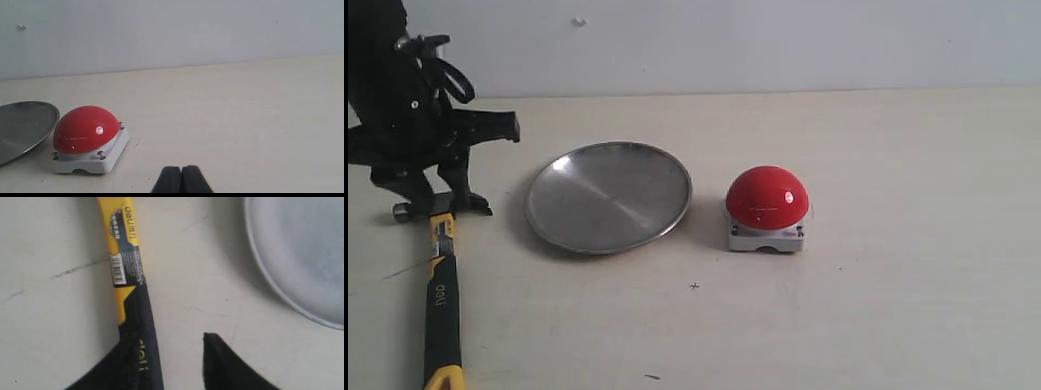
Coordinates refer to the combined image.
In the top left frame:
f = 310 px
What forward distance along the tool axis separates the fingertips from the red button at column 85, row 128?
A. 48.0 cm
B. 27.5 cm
B
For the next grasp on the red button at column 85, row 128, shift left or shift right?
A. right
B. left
B
